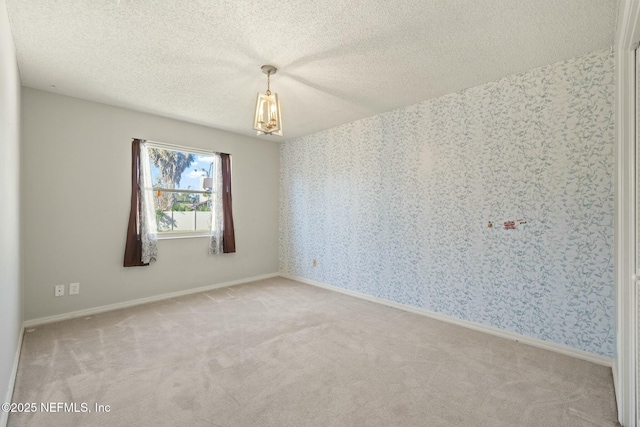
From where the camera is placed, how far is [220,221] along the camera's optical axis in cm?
455

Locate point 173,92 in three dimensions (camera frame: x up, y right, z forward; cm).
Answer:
(130, -157, 315)

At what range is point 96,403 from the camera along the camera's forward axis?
1.82 meters

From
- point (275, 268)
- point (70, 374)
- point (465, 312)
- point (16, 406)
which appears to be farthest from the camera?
point (275, 268)

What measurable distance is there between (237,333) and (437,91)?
321 centimetres

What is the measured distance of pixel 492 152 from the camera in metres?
2.88

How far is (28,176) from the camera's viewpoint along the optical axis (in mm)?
3033

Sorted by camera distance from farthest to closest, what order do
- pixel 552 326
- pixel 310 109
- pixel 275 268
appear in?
1. pixel 275 268
2. pixel 310 109
3. pixel 552 326

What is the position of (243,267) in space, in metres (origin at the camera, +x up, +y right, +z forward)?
(-0.90, -1.28, 4.90)

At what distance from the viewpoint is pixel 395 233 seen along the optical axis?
3.67 meters

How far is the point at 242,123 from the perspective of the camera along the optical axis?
4199 mm

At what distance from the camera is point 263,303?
3.80 metres

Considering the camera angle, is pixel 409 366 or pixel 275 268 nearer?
pixel 409 366

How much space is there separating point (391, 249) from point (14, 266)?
3.55 metres

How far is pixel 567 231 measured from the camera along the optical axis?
248cm

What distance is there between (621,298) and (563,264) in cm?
77

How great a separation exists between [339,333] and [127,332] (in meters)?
2.07

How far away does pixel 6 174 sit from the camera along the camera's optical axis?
1.94 metres

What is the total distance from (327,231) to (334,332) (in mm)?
1863

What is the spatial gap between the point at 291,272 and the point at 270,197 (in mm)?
1383

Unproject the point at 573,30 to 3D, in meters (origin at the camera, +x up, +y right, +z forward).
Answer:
(1.29, 1.79, 2.08)

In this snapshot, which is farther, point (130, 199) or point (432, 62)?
point (130, 199)

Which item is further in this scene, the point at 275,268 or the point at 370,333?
the point at 275,268
